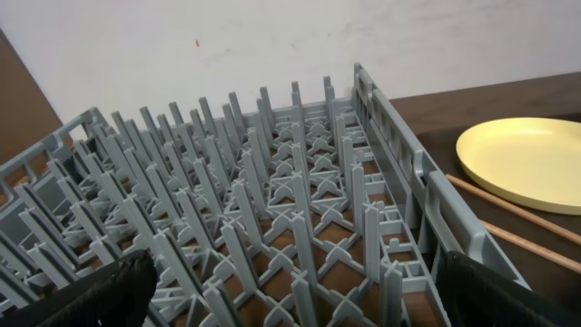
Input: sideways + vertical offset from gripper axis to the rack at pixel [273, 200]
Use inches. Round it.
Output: left: 1 in, down: 5 in
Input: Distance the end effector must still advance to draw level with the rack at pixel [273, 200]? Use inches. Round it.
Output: about 9 in
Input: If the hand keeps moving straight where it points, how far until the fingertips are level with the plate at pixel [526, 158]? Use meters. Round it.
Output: about 0.25 m
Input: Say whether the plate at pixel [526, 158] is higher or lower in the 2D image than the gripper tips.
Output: higher
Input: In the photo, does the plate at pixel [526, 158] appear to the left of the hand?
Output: no
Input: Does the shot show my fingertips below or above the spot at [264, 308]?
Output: above
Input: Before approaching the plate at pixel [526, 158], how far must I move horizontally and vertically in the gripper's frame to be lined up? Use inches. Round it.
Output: right: 11 in, down: 3 in
